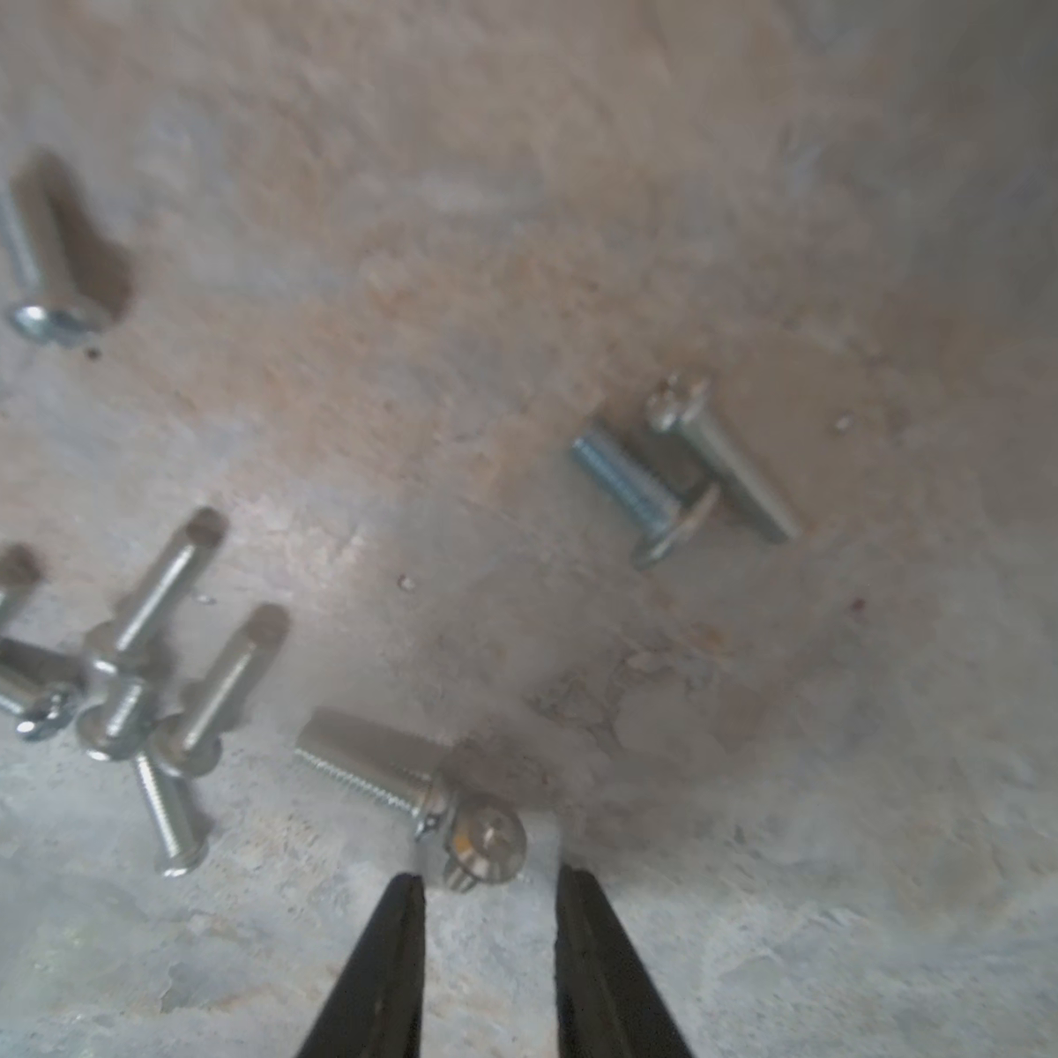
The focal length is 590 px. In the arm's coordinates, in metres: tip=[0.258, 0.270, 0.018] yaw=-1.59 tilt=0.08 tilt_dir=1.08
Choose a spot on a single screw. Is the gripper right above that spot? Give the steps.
Single screw: at (45, 266)
Going straight down, the gripper lands at: (496, 871)
Offset right in the image: about -0.047 m
Offset up in the image: about 0.086 m
Image right, in the arm's axes = (cos(yaw), sin(yaw)) = (cos(-1.59), sin(-1.59)) = (-0.019, -1.000)
Image up, in the arm's axes = (-sin(yaw), cos(yaw)) = (1.000, -0.019)
Move = offset right * image right + offset up * image up = -0.047 * (-0.019, -1.000) + 0.086 * (1.000, -0.019) = (0.087, 0.045) m
New position = tip + move = (0.258, 0.270) + (0.087, 0.045) = (0.345, 0.315) m
Length of the move = sqrt(0.087^2 + 0.045^2) = 0.098 m
Lined up (within 0.02 m)? 0.098 >= 0.02, so no
